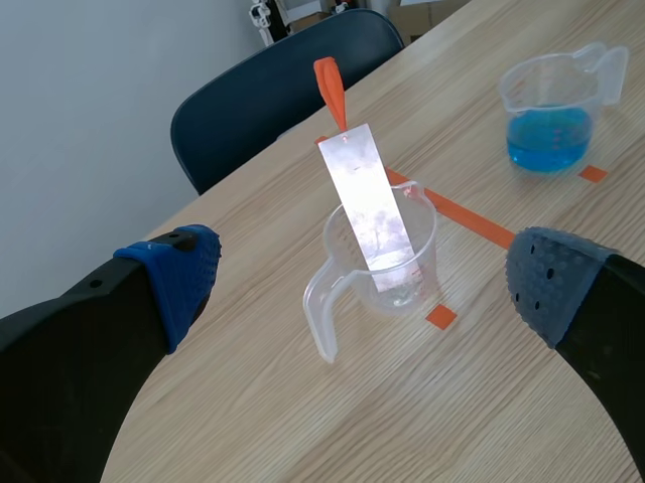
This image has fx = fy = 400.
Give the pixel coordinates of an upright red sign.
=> Can't see any upright red sign
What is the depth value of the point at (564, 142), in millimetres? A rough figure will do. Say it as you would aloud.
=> Three hundred seventy-one millimetres
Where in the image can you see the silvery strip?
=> (365, 206)
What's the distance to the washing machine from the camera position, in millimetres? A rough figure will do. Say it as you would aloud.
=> No washing machine in this image
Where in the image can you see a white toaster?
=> White toaster not visible
